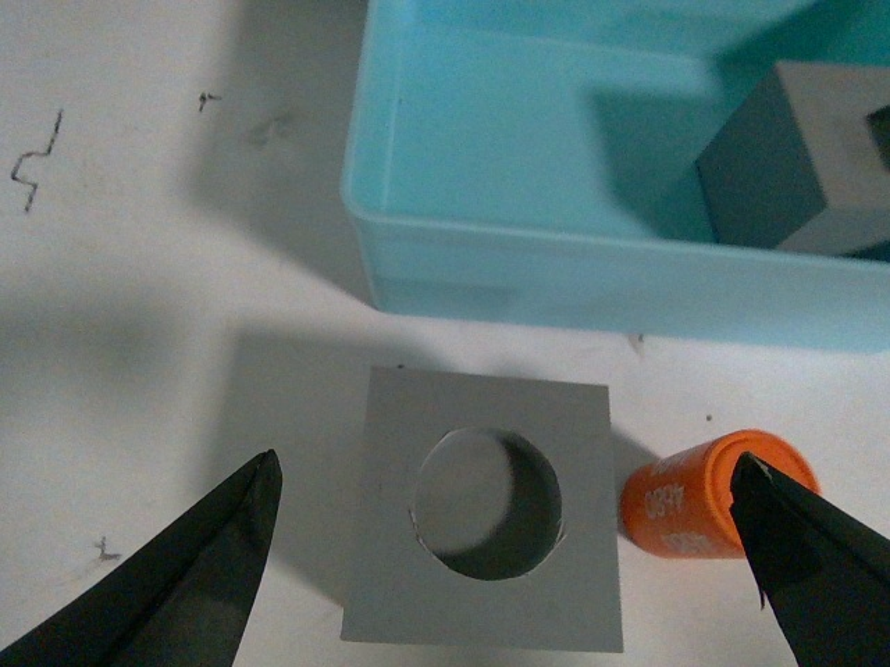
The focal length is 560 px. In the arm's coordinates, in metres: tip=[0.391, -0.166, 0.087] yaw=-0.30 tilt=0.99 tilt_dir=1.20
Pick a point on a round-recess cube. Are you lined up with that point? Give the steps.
Round-recess cube: pixel (403, 555)
Going straight down, the gripper lands at: (429, 531)
Error right in the picture: about -0.009 m
Error up in the picture: about -0.009 m
Picture right, in the arm's axes = (cos(yaw), sin(yaw)) = (cos(-0.30), sin(-0.30)) = (0.955, -0.296)
Picture up, in the arm's axes = (-sin(yaw), cos(yaw)) = (0.296, 0.955)
Move = error right * picture right + error up * picture up = -0.009 * (0.955, -0.296) + (-0.009) * (0.296, 0.955) = (-0.011, -0.006) m
Goal = tip + move = (0.391, -0.166) + (-0.011, -0.006) = (0.380, -0.172) m
Distance to move = sqrt((-0.011)^2 + (-0.006)^2) = 0.013 m
Lined up (within 0.02 m)? 0.013 < 0.02, so yes
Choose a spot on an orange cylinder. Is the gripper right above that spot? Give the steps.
Orange cylinder: pixel (690, 503)
Going straight down, the gripper lands at: (429, 531)
Error right in the picture: about 0.096 m
Error up in the picture: about 0.013 m
Picture right, in the arm's axes = (cos(yaw), sin(yaw)) = (cos(-0.30), sin(-0.30)) = (0.955, -0.296)
Picture up, in the arm's axes = (-sin(yaw), cos(yaw)) = (0.296, 0.955)
Move = error right * picture right + error up * picture up = 0.096 * (0.955, -0.296) + 0.013 * (0.296, 0.955) = (0.096, -0.016) m
Goal = tip + move = (0.391, -0.166) + (0.096, -0.016) = (0.487, -0.182) m
Distance to move = sqrt(0.096^2 + (-0.016)^2) = 0.097 m
Lined up (within 0.02 m)? 0.097 >= 0.02, so no
